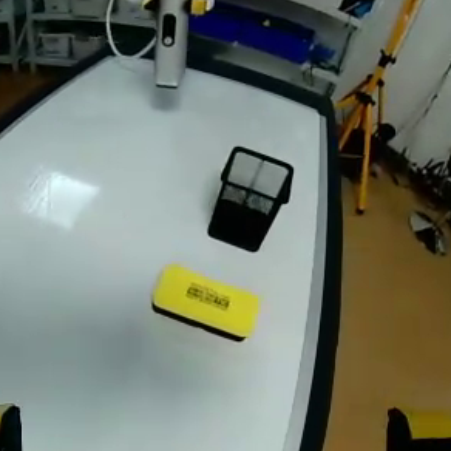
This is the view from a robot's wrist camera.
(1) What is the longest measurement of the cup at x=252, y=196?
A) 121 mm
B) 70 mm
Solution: A
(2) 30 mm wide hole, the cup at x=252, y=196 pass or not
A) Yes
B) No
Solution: B
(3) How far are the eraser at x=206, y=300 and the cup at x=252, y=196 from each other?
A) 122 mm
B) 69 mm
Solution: A
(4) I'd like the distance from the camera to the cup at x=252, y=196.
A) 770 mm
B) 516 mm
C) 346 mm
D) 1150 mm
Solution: C
